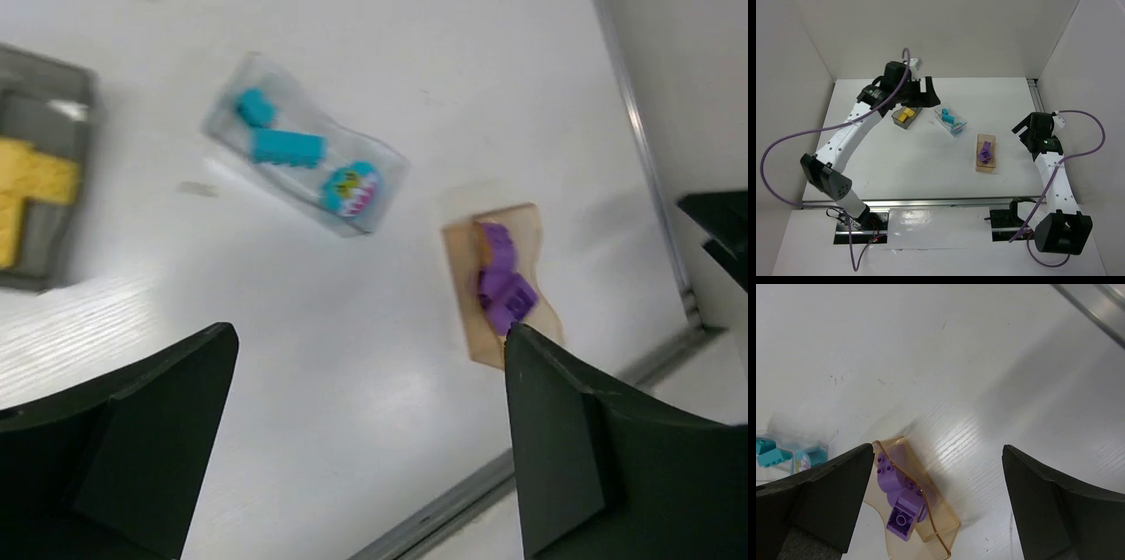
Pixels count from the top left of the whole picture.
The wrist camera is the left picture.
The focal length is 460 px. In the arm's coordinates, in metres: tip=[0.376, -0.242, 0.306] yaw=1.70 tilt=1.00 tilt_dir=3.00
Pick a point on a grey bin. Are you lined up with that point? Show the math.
Grey bin: pixel (44, 108)
Where the gripper would land if lowered straight down: (242, 320)
Error right in the image ≈ -0.159 m
Error up in the image ≈ 0.166 m
Image right, in the arm's axes = (cos(yaw), sin(yaw)) = (cos(1.70), sin(1.70)) = (-0.129, 0.992)
Image up, in the arm's axes = (-sin(yaw), cos(yaw)) = (-0.992, -0.129)
Move = error right × image right + error up × image up = -0.159 × (-0.129, 0.992) + 0.166 × (-0.992, -0.129) = (-0.144, -0.179) m
Target = tip + move = (0.376, -0.242) + (-0.144, -0.179) = (0.232, -0.421) m
Length of the move = √((-0.144)² + (-0.179)²) = 0.230 m
Lined up (within 0.02 m)? 0.230 ≥ 0.02, so no
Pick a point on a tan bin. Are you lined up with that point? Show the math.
Tan bin: pixel (463, 306)
Where the gripper would land if lowered straight down: (242, 320)
Error right in the image ≈ 0.236 m
Error up in the image ≈ 0.017 m
Image right, in the arm's axes = (cos(yaw), sin(yaw)) = (cos(1.70), sin(1.70)) = (-0.129, 0.992)
Image up, in the arm's axes = (-sin(yaw), cos(yaw)) = (-0.992, -0.129)
Move = error right × image right + error up × image up = 0.236 × (-0.129, 0.992) + 0.017 × (-0.992, -0.129) = (-0.047, 0.232) m
Target = tip + move = (0.376, -0.242) + (-0.047, 0.232) = (0.329, -0.010) m
Length of the move = √((-0.047)² + 0.232²) = 0.237 m
Lined up (within 0.02 m)? 0.237 ≥ 0.02, so no
